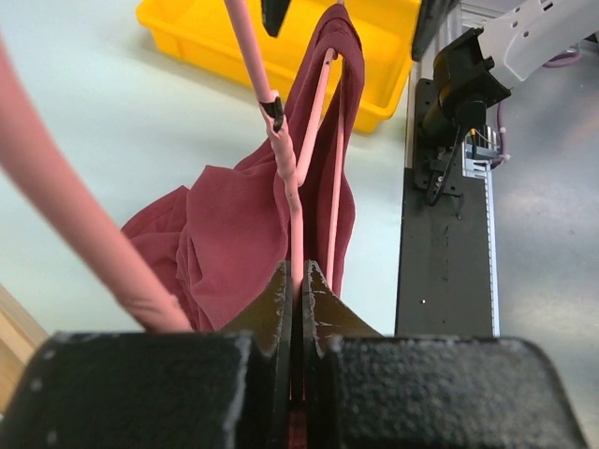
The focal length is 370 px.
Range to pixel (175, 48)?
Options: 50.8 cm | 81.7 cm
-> 50.8 cm
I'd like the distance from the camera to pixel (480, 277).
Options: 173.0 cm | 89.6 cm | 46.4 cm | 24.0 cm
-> 46.4 cm
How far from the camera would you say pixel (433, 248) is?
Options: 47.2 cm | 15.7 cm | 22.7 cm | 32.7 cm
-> 47.2 cm
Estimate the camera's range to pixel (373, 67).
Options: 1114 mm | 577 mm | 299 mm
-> 577 mm
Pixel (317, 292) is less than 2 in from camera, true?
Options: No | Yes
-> No
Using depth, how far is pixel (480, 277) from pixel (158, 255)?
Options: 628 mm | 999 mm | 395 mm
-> 395 mm
